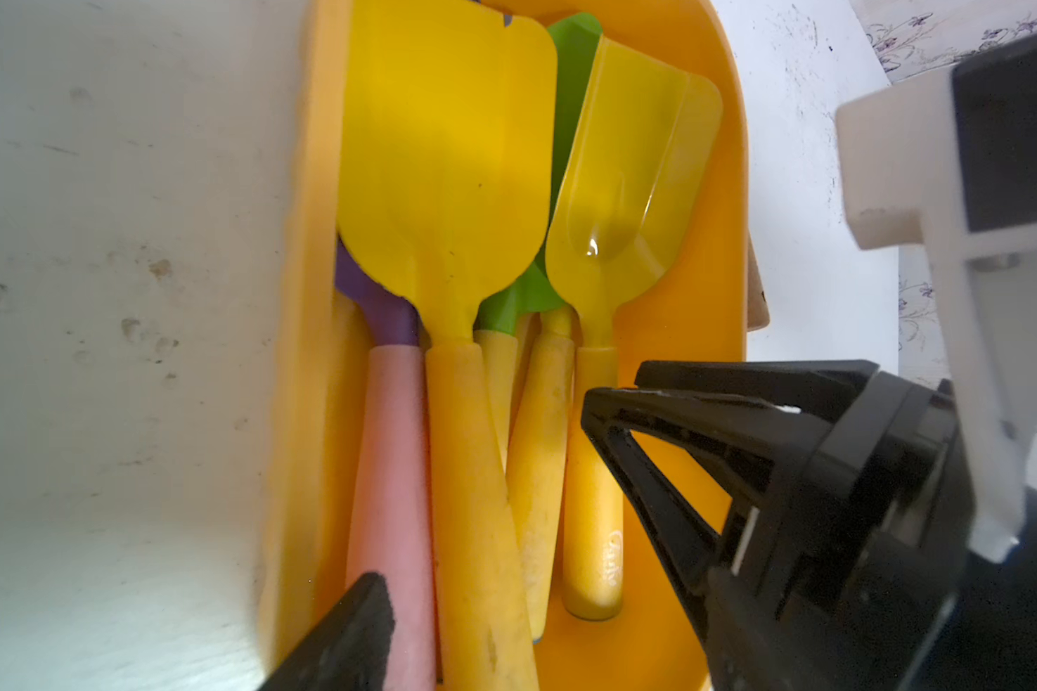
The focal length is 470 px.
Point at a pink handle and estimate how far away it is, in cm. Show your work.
Location: (391, 512)
Edges: (347, 553), (431, 550)
Span in the image = sqrt((431 - 347)^2 + (553 - 550)^2) = 84 px
Actual span: about 2.2 cm
Depth = focal length * actual span / span in the image = 470 * 2.2 / 84 = 12.3 cm
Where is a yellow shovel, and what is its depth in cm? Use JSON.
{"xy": [653, 108], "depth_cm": 18.8}
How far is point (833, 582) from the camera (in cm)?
10.5
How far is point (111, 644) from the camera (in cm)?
11.1
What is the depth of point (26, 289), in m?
0.102
